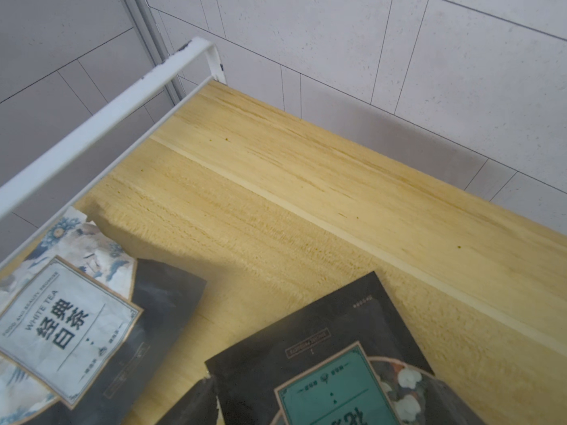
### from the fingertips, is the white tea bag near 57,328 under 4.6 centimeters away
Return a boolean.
False

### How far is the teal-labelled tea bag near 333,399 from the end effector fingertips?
The separation between the fingertips and the teal-labelled tea bag near 333,399 measures 0.2 inches.

